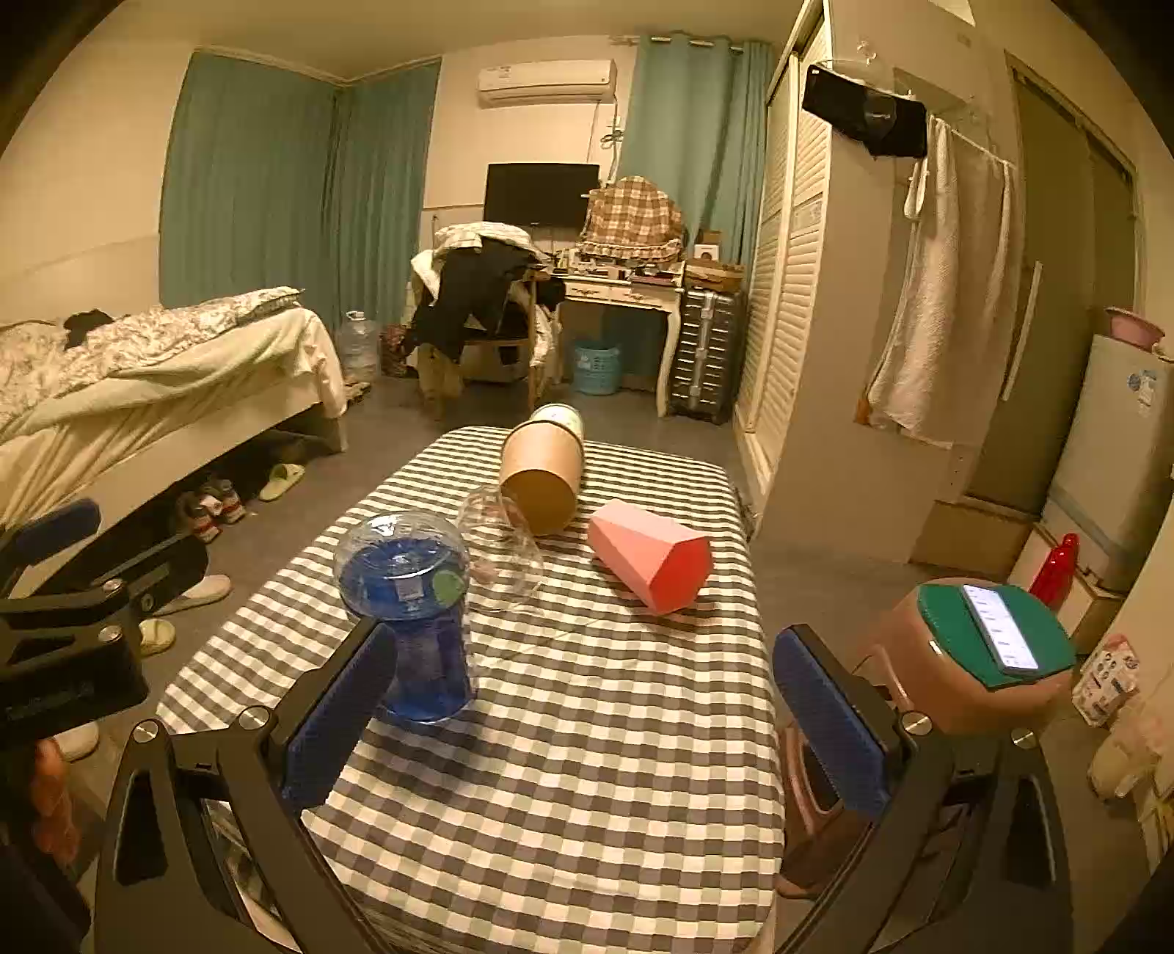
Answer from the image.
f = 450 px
For my depth test, please say which of the checked table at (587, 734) and the brown paper cup at (543, 470) is the farther object.
The brown paper cup.
How far is it from the checked table over to the pink faceted cup at (650, 553), in millimetres? A rough figure will do.
Roughly 137 mm in a straight line.
How wide does the hand have to open to take the pink faceted cup at (650, 553), in millimetres? A rough figure will do.
It measures about 62 mm.
